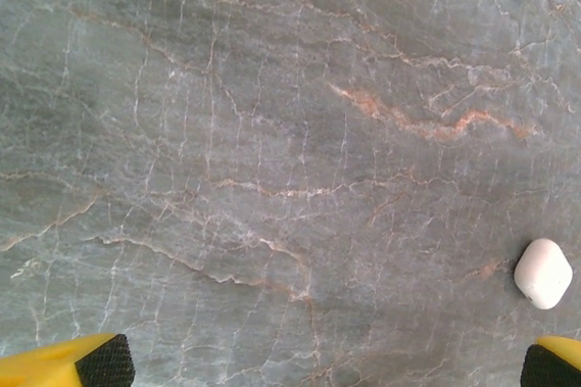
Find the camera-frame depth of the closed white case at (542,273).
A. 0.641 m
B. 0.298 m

B.

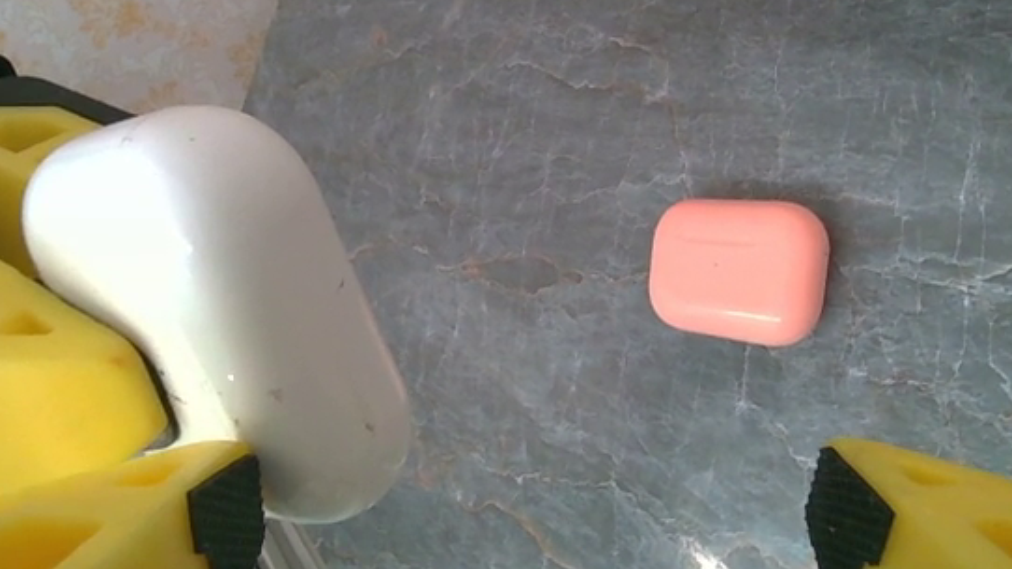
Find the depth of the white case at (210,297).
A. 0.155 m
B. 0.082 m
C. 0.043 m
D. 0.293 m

B.

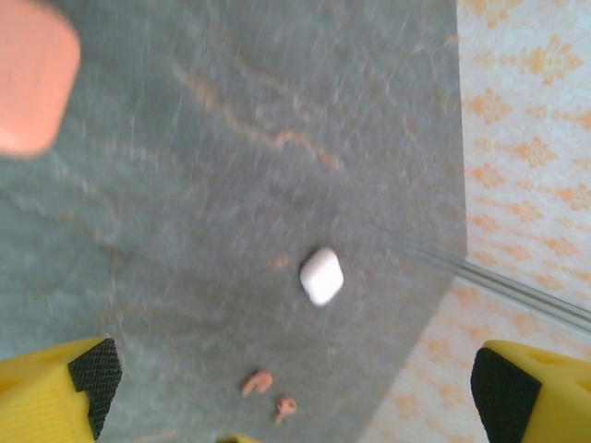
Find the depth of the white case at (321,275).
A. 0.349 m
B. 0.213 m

A.

